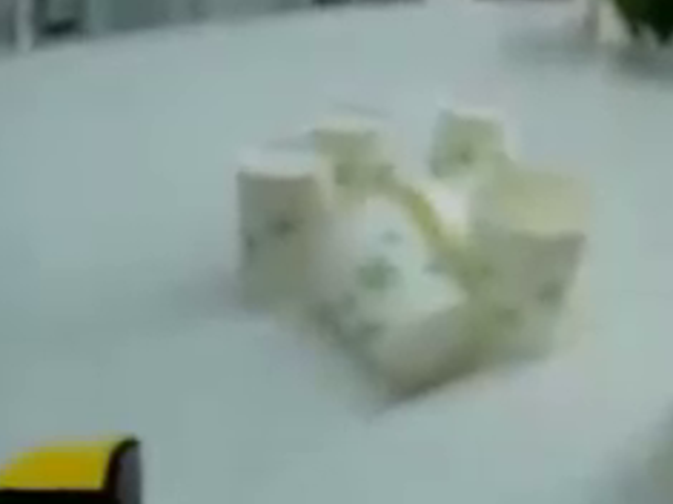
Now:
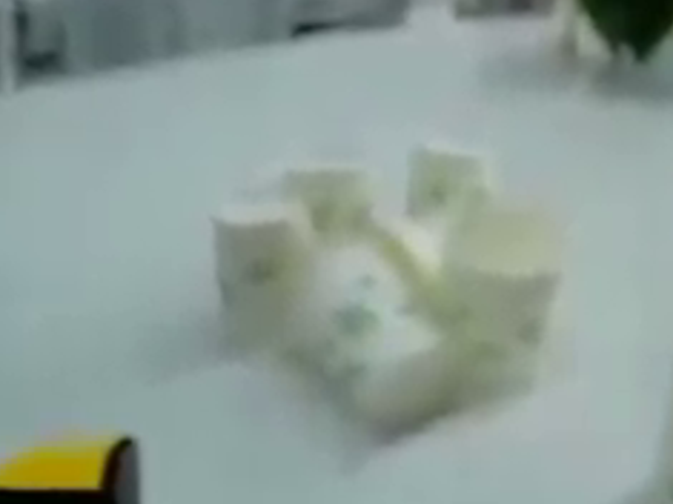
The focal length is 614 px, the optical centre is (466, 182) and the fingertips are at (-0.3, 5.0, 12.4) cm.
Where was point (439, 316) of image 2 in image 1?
[462, 274]
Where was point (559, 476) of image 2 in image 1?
[577, 439]
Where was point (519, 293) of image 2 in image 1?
[543, 254]
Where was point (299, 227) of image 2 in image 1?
[323, 182]
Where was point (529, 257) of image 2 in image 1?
[555, 218]
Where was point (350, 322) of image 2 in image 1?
[372, 277]
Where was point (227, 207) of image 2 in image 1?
[252, 160]
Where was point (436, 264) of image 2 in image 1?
[461, 222]
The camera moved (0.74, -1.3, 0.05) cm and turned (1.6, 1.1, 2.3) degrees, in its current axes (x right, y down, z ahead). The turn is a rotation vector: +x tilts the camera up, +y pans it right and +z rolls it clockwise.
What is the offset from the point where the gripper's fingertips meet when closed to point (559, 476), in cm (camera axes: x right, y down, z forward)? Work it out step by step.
Match in image 1: (577, 439)
Lens distortion: too large to triangulate
Depth by eye ≈ 26.2 cm
Right of the camera ≈ 4.4 cm
Down from the camera ≈ 13.8 cm
From the fingertips = (right, down, depth) − fingertips = (4.4, 13.8, 26.2) − (-0.3, 5.0, 12.4) = (4.7, 8.8, 13.8) cm
Between the fingers? no
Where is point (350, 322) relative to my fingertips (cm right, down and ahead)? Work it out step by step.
Match in image 1: (372, 277)
Lens distortion: too large to triangulate
Depth by eye ≈ 29.1 cm
Right of the camera ≈ -5.7 cm
Down from the camera ≈ 6.8 cm
From the fingertips = (right, down, depth) − fingertips = (-5.7, 6.8, 29.1) − (-0.3, 5.0, 12.4) = (-5.4, 1.8, 16.7) cm
Between the fingers? no
